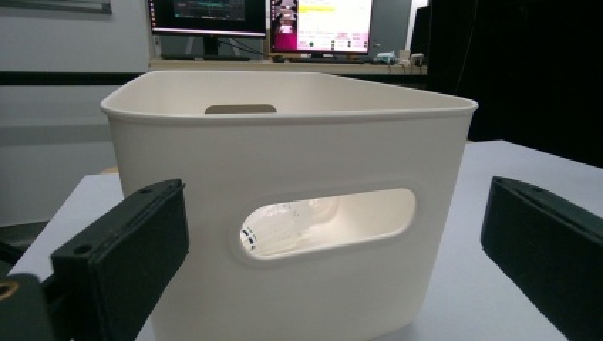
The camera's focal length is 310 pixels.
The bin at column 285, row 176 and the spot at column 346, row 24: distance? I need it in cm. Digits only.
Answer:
191
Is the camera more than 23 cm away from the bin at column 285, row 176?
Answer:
No.
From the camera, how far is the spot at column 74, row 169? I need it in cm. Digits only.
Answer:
126
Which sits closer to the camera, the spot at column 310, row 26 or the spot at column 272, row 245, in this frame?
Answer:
spot at column 272, row 245
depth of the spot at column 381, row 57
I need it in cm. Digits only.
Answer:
190
